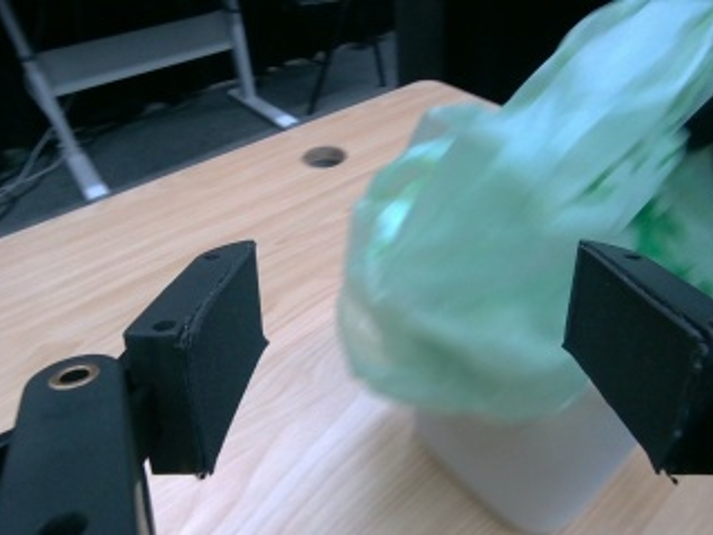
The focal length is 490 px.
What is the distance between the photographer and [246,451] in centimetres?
29.4

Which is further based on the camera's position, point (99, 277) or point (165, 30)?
point (165, 30)

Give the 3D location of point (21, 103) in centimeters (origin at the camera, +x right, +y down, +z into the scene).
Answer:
(-124.3, -60.9, 183.8)

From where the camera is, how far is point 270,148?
0.574m

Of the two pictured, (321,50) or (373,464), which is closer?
(373,464)

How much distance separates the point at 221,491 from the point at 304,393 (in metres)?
0.076

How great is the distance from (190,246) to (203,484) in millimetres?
226

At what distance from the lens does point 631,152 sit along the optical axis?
5.92 inches

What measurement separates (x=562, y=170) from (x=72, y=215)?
487 millimetres

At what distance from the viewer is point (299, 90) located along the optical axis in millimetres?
2326

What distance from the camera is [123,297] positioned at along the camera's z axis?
15.68 inches

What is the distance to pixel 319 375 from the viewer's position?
1.088 ft

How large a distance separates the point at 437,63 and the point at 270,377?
4.319ft

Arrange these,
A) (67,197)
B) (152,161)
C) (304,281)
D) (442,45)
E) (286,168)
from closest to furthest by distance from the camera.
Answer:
1. (304,281)
2. (286,168)
3. (442,45)
4. (67,197)
5. (152,161)

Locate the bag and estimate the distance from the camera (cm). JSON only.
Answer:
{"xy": [529, 224], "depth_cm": 15.1}

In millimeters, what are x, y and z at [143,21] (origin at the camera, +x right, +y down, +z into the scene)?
(-821, -954, 1897)

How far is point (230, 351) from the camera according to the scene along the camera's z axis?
0.089 metres

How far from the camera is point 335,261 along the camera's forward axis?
1.371ft
